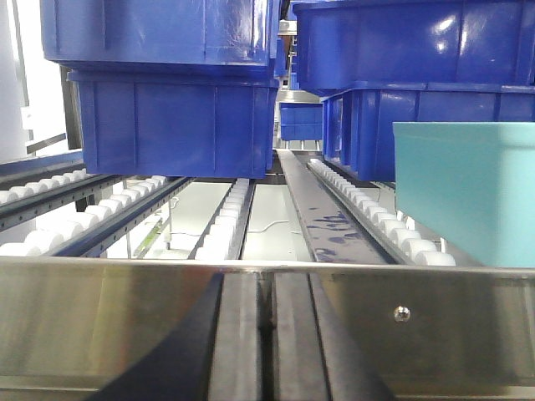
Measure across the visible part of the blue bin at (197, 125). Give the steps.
Real size ≈ 32.0 cm
Opposite edges: (81, 122), (273, 128)
Apparent size = √((273 - 81)² + (128 - 122)²) = 192 px
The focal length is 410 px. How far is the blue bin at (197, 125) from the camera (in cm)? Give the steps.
Depth = focal length × real size / apparent size = 410 × 32.0 / 192 = 68.3 cm
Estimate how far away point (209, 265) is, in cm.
22.3
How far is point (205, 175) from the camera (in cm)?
72.9
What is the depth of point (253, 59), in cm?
59.0
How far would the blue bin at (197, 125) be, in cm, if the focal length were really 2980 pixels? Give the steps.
Depth = focal length × real size / apparent size = 2980 × 32.0 / 192 = 496.7 cm
